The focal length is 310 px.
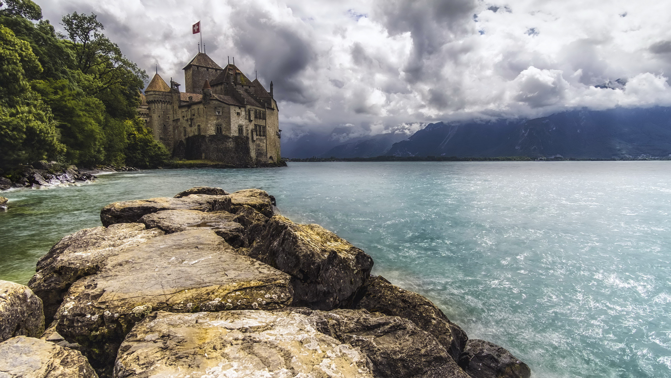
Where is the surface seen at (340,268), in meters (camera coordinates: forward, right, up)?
(5.28, 0.08, -1.36)

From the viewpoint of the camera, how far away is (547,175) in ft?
186

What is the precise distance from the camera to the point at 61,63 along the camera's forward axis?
30.1 meters

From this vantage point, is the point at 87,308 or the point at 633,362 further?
the point at 633,362

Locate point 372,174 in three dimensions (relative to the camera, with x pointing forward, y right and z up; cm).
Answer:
(6581, 801, 313)

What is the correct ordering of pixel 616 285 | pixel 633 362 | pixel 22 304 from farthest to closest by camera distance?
pixel 616 285
pixel 633 362
pixel 22 304

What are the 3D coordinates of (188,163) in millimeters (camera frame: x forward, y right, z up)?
(68625, -32849, 5772)

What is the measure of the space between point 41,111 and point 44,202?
10829mm

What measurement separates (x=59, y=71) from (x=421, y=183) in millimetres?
41916

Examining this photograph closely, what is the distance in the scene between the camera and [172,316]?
133 inches

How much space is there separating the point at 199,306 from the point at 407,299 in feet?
11.5

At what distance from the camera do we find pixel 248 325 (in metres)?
3.29

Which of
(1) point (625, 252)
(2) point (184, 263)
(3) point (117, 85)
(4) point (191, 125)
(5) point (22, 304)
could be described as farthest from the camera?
(4) point (191, 125)

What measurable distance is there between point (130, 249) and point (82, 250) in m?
0.92

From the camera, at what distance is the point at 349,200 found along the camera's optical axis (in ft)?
81.9

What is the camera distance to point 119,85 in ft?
137

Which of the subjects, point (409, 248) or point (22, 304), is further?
point (409, 248)

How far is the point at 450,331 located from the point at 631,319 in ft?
17.9

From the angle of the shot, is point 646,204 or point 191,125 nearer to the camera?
point 646,204

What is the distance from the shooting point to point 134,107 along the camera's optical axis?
46531 mm

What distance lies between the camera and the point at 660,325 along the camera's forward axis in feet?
23.0

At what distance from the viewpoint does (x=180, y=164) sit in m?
67.3

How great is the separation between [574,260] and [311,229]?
32.7ft
